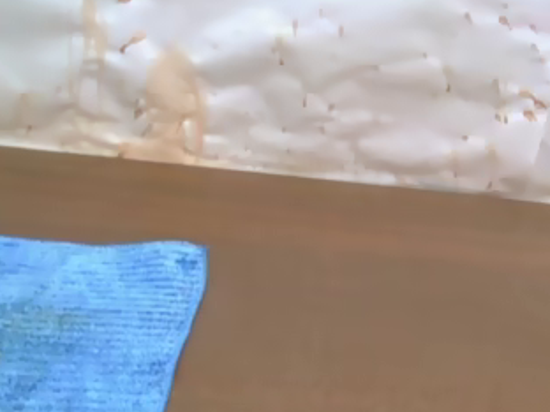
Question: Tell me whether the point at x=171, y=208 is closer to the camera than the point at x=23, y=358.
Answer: No

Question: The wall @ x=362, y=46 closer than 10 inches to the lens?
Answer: No

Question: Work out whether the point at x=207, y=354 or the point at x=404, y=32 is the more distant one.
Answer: The point at x=404, y=32

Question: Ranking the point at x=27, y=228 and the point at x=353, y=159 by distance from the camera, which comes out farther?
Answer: The point at x=353, y=159

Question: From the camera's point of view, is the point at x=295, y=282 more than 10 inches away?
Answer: Yes

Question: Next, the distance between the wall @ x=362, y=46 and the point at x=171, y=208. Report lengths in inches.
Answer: 9.7 inches

